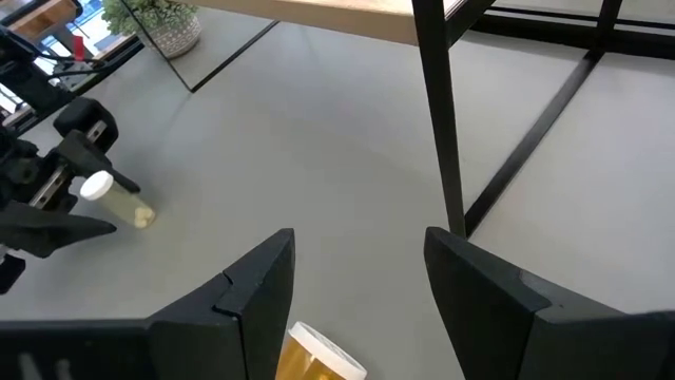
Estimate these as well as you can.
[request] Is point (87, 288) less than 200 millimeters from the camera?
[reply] nope
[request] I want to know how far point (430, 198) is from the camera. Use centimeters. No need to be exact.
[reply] 25 centimeters
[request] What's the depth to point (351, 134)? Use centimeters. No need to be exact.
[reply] 32 centimeters
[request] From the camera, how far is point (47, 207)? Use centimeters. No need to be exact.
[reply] 31 centimeters
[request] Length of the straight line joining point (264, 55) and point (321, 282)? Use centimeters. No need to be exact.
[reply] 34 centimeters
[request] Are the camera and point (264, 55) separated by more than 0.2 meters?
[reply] yep
